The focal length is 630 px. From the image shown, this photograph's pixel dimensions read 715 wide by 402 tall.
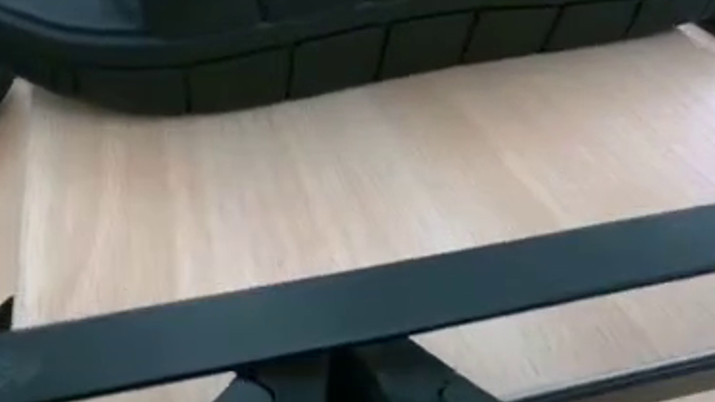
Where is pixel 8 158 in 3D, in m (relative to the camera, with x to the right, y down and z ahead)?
(-0.212, -0.026, 0.353)

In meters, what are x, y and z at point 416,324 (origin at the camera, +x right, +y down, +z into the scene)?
(0.007, 0.017, 0.086)

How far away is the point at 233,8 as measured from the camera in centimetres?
18.5

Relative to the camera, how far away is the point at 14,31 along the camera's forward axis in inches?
6.93

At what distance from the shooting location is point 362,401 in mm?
78

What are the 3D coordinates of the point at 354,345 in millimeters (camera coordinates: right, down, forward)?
(-1, 19, 83)

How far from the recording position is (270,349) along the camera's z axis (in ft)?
0.261

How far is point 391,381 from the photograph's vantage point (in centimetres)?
7.3

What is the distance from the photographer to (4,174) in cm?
34.3

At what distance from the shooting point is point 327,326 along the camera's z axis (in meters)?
0.086

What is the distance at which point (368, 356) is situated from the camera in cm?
8.0

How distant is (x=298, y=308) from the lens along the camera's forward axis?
8.6 cm
